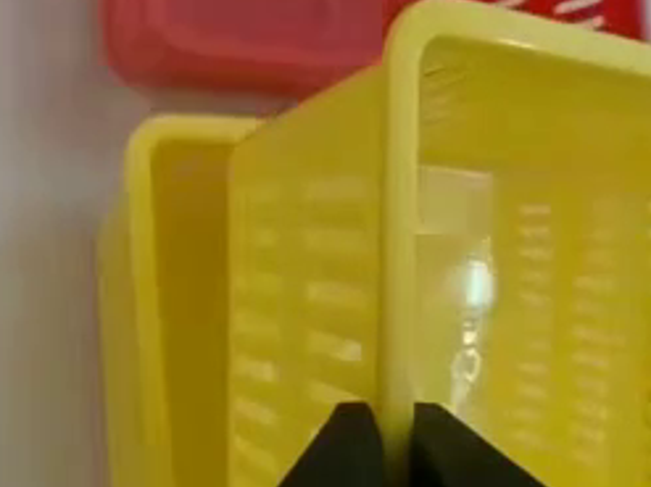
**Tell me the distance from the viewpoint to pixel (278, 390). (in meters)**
Roughly 0.137 m.

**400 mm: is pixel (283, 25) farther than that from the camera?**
No.

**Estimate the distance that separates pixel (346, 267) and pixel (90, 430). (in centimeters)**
Best guess: 10.7 cm.

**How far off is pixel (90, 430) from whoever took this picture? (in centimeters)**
19.4 cm, roughly.

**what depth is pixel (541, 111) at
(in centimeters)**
That's 15.7 cm.

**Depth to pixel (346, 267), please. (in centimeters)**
Depth: 11.2 cm.

